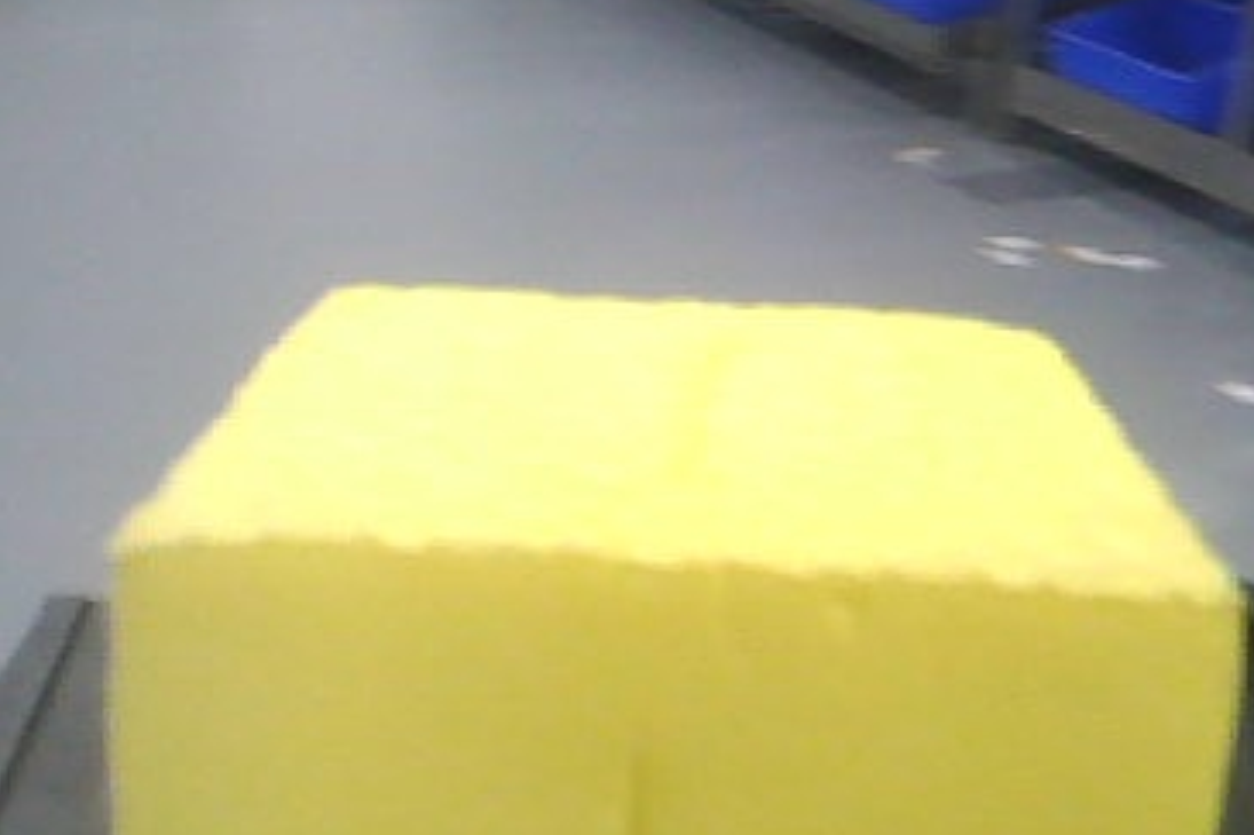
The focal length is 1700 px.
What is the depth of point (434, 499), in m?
0.078
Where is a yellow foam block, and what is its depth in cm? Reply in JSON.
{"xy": [692, 506], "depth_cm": 7.9}
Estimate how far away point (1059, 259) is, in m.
2.941
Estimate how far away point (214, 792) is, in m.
0.077
